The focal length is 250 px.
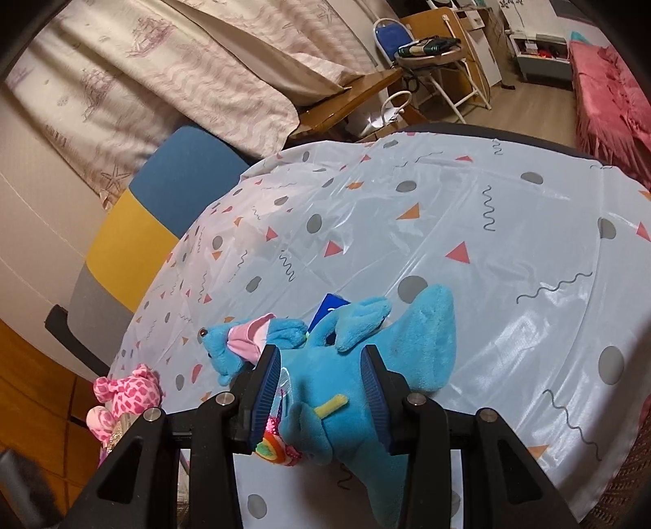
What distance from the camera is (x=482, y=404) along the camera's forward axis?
0.140 metres

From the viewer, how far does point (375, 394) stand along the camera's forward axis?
9.0cm

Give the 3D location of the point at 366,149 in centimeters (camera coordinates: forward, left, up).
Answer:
(44.3, -9.3, 26.9)

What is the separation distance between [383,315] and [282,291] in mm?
212

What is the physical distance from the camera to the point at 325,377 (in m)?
0.160

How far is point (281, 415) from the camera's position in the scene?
16.0 centimetres

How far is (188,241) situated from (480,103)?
6.281ft

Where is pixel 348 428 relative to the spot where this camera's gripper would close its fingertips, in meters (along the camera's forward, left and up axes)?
(0.002, -0.016, -0.050)

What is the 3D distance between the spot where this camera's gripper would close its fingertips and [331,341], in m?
0.069

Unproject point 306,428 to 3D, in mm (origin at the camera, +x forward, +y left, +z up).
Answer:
(141, 8, -92)

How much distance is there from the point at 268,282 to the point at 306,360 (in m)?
0.217

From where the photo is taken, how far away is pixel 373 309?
6.41 inches

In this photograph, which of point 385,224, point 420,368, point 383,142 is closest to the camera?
point 420,368

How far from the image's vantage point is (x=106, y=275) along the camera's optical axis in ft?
2.420

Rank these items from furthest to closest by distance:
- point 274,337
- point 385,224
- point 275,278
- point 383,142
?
point 383,142
point 275,278
point 385,224
point 274,337

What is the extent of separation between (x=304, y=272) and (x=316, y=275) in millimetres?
25

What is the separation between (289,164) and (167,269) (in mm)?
508

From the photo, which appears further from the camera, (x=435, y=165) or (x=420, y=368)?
(x=435, y=165)

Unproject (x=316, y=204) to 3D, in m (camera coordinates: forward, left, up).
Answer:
(0.383, 0.006, 0.126)

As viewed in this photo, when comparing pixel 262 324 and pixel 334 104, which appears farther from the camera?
pixel 334 104

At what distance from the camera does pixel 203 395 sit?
1.077 ft

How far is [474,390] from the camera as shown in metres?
0.150

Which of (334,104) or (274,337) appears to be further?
(334,104)

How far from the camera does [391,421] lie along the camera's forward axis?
0.070 m

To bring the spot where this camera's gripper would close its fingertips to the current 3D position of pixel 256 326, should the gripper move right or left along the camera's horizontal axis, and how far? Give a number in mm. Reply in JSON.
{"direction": "left", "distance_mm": 70}

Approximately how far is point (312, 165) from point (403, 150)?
252 mm

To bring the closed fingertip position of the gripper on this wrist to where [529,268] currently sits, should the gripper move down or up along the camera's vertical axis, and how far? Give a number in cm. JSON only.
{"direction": "up", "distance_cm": 5.1}
